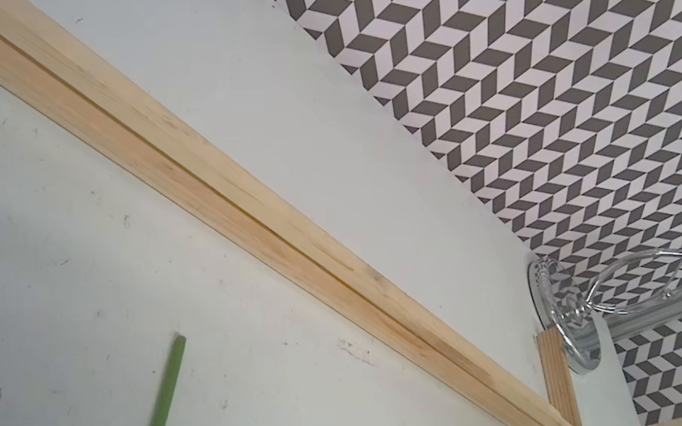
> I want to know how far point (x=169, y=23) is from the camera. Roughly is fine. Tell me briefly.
About 35 centimeters from the camera.
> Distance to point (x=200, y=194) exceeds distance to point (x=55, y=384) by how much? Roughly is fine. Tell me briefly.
Something like 7 centimeters.
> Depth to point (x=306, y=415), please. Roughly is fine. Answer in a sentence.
Its depth is about 28 centimeters.
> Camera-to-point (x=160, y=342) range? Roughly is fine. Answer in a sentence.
I'd say 23 centimeters.
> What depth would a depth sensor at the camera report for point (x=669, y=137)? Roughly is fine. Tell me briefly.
Roughly 58 centimeters from the viewpoint.
